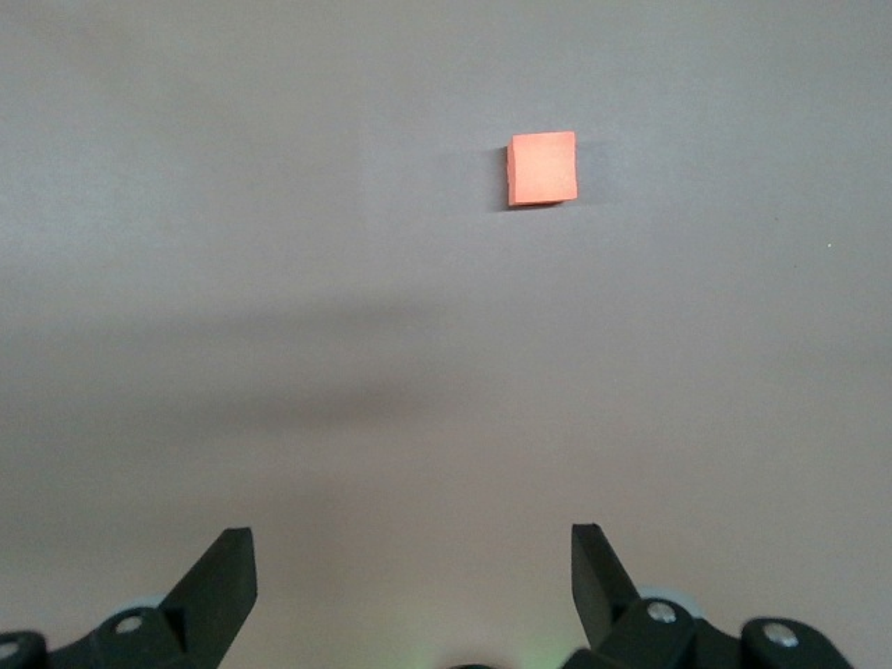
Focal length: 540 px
**Question:** how far is the orange block at column 544, row 156 in front of gripper along the direction its pointing
**Answer:** The gripper's remaining advance to be level with the orange block at column 544, row 156 is 39.2 centimeters.

**Question:** How much lateral travel brings the tool tip in line with the orange block at column 544, row 156?
**Answer:** The horizontal offset in the image from the tool tip to the orange block at column 544, row 156 is 10.8 centimeters to the right.

